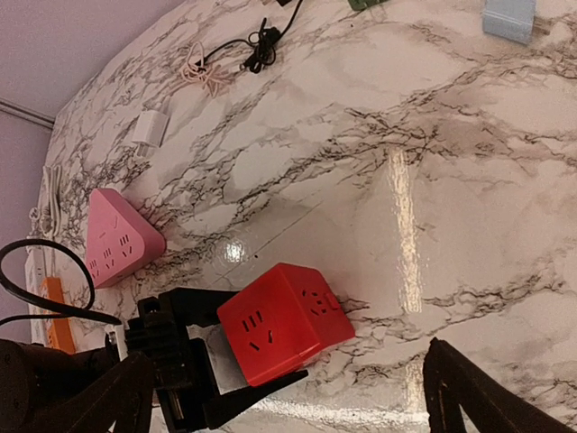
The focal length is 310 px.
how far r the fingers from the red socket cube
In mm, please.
81 millimetres
